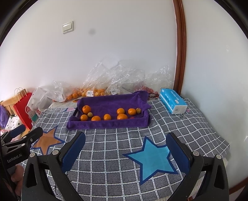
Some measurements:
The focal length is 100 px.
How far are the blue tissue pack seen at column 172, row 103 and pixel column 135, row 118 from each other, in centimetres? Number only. 19.4
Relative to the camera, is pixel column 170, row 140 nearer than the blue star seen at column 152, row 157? Yes
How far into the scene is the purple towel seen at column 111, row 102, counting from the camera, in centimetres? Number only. 51.9
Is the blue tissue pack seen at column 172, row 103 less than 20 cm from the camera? No
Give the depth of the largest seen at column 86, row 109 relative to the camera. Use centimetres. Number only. 42.2
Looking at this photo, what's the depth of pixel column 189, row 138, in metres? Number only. 0.287
